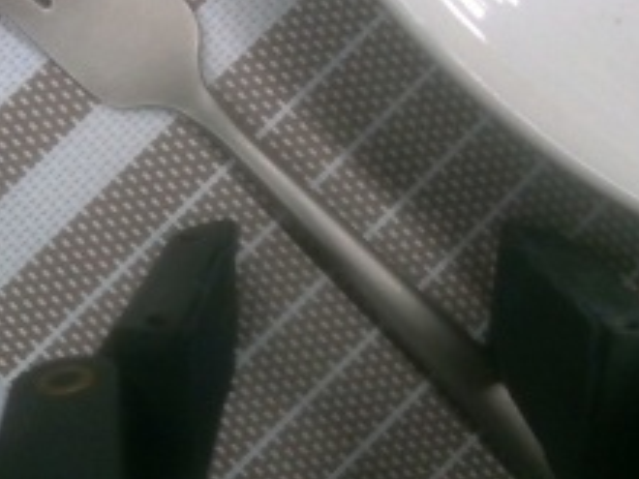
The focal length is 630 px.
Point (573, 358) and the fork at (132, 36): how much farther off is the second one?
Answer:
About 0.03 m
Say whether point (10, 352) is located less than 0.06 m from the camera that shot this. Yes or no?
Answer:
No
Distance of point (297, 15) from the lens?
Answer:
About 0.11 m
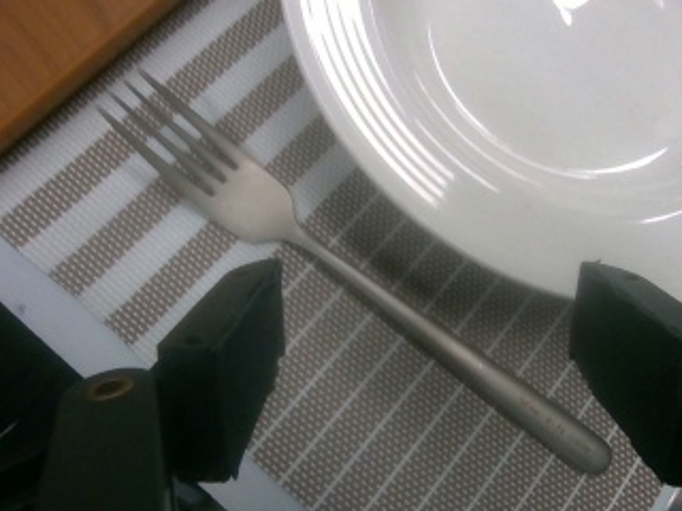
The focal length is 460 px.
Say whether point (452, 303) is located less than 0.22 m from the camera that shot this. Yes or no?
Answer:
Yes
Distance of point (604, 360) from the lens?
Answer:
About 0.08 m
